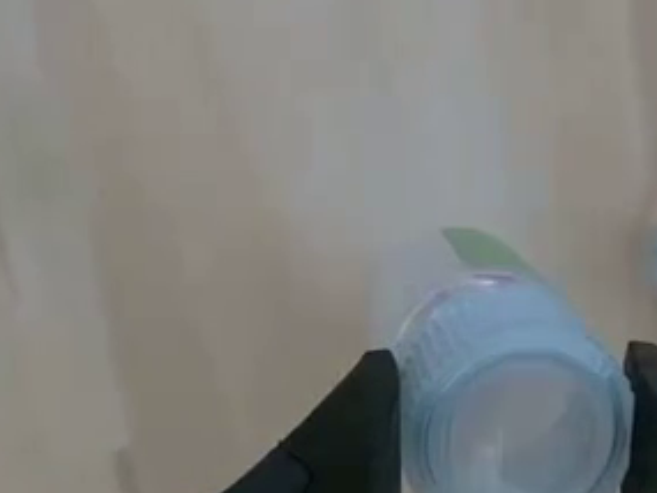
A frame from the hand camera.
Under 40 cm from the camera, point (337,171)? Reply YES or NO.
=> YES
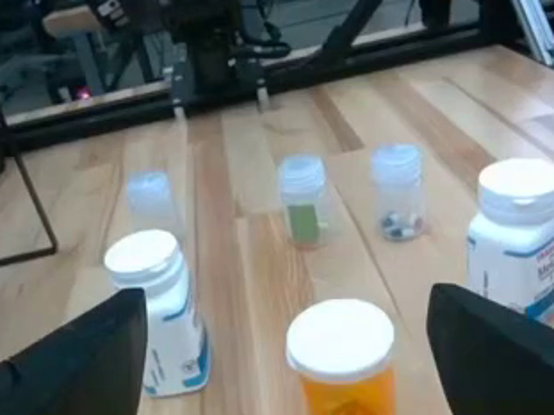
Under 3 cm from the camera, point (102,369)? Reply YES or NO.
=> NO
